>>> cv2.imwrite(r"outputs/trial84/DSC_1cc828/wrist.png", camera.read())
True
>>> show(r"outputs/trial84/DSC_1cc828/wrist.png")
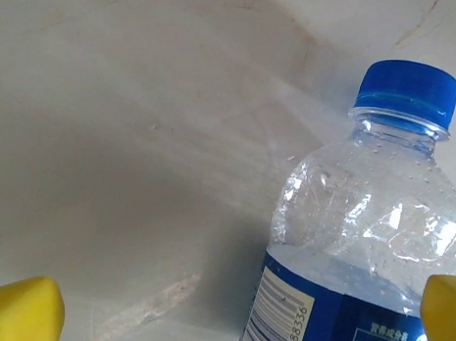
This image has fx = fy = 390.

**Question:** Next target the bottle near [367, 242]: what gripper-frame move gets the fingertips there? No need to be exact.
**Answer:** Head 4 cm to the right, 0 cm up and 2 cm forward.

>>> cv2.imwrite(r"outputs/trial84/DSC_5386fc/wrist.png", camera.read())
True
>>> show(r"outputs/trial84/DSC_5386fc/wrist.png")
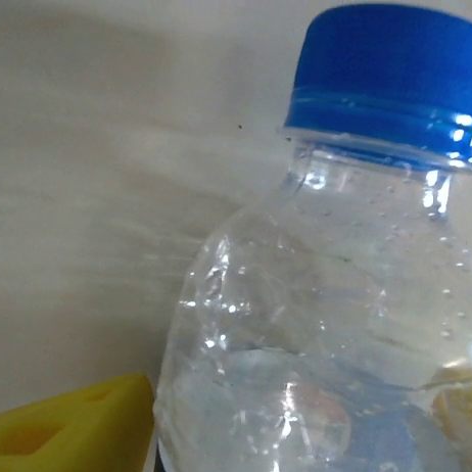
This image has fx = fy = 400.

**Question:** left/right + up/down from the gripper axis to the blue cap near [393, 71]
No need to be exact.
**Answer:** Go 1 cm to the right and 7 cm up.

